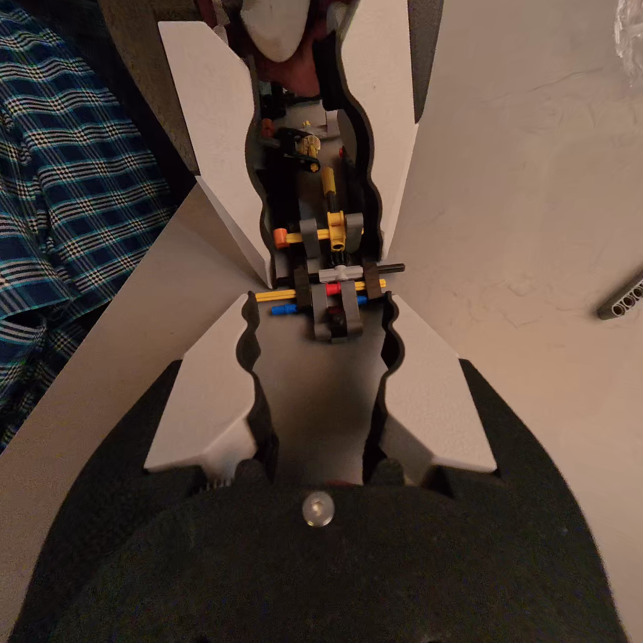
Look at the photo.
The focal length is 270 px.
the spot at (613, 279) camera distance: 15.4 centimeters
Euclidean distance the spot at (237, 28) to the spot at (333, 209): 8.1 centimeters
the spot at (237, 28) depth from viewpoint: 10.4 centimeters
3D distance between the spot at (332, 523) and the spot at (613, 279): 20.6 centimeters
the spot at (332, 523) or the spot at (638, 64) farther away: the spot at (638, 64)
